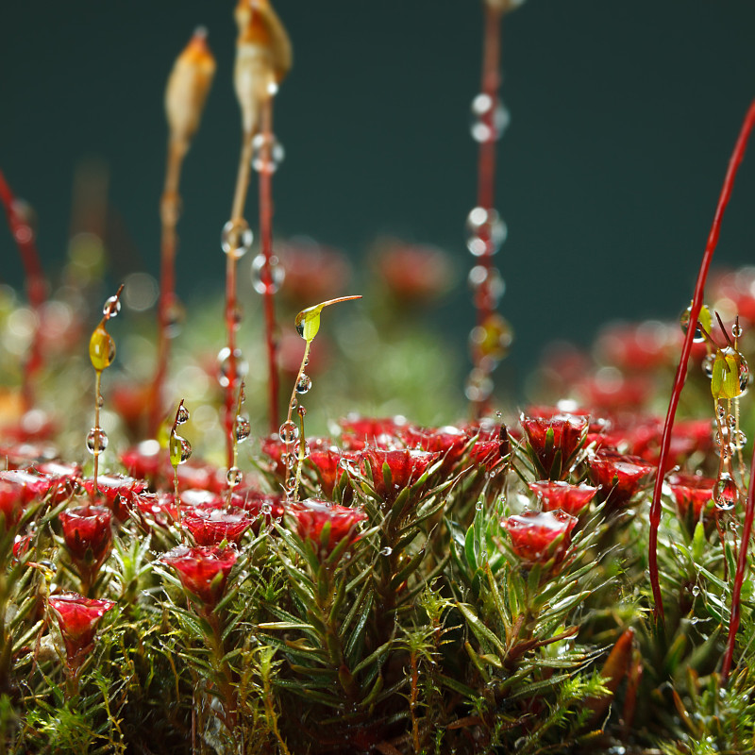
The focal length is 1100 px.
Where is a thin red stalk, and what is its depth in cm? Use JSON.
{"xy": [487, 158], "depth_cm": 7.8}
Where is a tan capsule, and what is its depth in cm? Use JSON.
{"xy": [189, 88], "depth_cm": 7.1}
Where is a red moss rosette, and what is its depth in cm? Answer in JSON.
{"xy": [324, 519], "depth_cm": 5.3}
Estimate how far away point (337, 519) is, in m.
0.053
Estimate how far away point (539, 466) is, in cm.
5.9
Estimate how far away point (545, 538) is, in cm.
5.2
